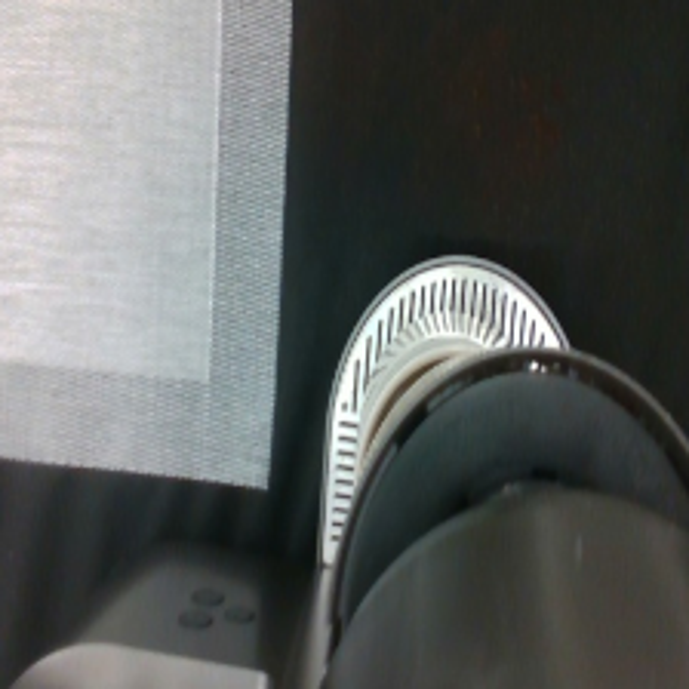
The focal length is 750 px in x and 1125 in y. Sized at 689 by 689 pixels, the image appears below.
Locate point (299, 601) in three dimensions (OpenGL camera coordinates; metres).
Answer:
(-0.030, -0.091, -0.403)

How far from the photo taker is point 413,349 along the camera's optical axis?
0.416 meters

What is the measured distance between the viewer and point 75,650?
338 mm

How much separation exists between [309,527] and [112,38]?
22.9 centimetres

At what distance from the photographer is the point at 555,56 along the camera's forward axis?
439 mm

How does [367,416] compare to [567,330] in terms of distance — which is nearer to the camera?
[367,416]

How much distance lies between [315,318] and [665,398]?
0.685 ft

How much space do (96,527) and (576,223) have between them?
12.48 inches

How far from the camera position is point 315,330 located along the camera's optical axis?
1.501 ft

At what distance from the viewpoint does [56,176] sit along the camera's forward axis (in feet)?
1.523

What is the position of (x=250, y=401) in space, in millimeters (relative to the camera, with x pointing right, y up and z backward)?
(-64, -23, -463)

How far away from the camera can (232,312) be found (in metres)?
0.461

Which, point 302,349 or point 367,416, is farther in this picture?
point 302,349

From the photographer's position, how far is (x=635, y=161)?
43.9cm

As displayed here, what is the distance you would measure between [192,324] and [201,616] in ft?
0.446

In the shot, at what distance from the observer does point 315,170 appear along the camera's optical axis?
0.452m

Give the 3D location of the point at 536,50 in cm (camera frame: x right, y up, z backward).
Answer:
(10.5, 11.4, -43.9)

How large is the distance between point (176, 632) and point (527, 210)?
0.250 meters

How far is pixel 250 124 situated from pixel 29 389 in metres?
0.177

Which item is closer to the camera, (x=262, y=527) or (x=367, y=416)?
(x=367, y=416)

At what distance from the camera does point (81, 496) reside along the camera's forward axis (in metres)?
0.474
